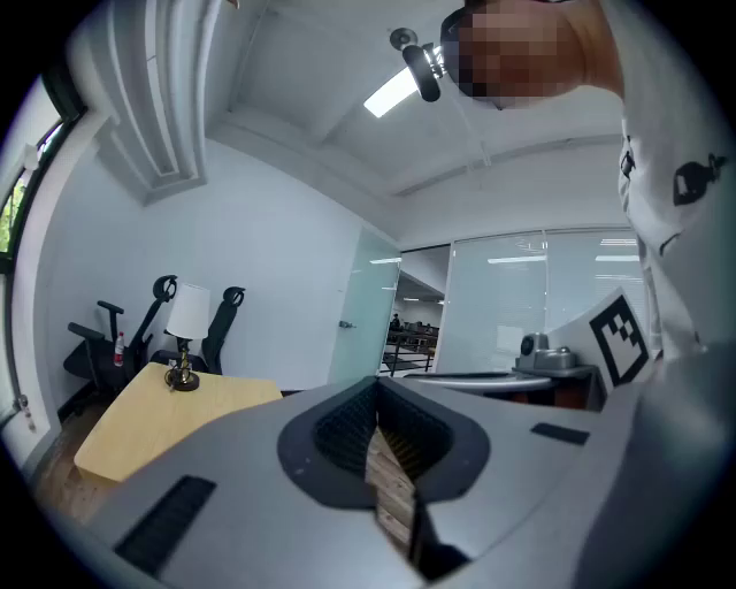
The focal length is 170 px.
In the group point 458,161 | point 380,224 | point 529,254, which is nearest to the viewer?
point 529,254

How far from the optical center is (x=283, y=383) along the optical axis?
5.539ft

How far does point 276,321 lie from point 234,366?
0.630 meters

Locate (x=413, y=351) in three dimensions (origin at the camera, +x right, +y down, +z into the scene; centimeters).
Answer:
(101.7, 137.7, 397.8)

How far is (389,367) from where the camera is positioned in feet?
11.296

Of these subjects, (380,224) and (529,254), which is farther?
(380,224)

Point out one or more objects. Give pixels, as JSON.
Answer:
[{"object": "glass door", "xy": [366, 310]}, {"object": "table", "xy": [138, 426]}]

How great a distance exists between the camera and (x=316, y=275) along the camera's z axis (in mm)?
1944

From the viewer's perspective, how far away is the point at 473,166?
1.888 metres

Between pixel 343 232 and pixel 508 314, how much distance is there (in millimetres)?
2123

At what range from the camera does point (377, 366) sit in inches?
100.62

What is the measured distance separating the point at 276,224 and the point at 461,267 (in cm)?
216.5

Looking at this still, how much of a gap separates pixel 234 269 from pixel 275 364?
1.049m

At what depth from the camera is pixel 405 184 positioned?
2.487 m

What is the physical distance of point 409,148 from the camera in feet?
6.607

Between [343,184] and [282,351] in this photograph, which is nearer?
[282,351]

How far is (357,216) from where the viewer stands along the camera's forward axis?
2.285m

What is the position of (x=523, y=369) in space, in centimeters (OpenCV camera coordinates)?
(14.1, 7.0, 12.2)
